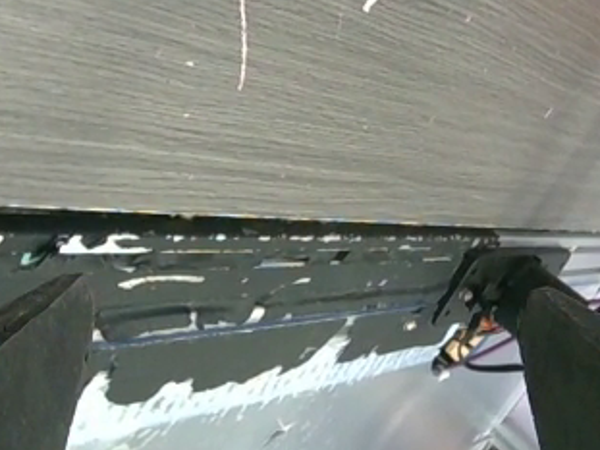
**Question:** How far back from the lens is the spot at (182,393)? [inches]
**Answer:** The spot at (182,393) sits about 16.3 in away.

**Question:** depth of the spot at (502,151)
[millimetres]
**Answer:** Depth: 503 mm.

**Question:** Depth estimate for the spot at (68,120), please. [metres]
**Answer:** Looks like 0.264 m.

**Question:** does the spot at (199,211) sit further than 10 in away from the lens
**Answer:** yes

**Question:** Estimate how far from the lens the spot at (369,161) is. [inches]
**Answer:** Estimated at 15.9 in.

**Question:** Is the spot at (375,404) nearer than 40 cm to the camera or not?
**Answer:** no

